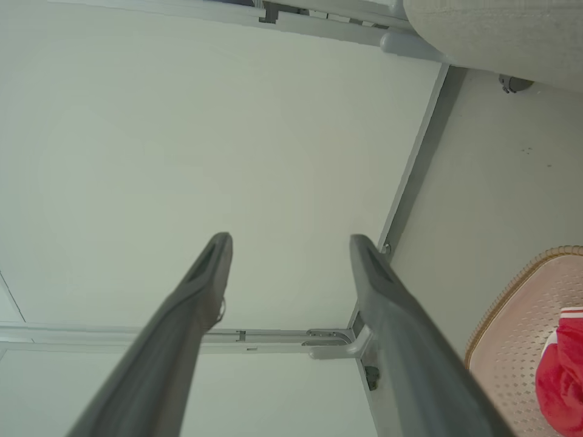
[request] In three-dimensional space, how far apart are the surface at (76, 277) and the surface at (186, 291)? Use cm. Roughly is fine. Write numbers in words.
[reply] one hundred five centimetres
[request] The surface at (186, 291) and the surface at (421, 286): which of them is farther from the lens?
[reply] the surface at (421, 286)
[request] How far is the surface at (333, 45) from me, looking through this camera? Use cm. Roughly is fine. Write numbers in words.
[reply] sixty-five centimetres
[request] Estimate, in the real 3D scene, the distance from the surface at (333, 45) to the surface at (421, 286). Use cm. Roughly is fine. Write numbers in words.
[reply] sixty-seven centimetres
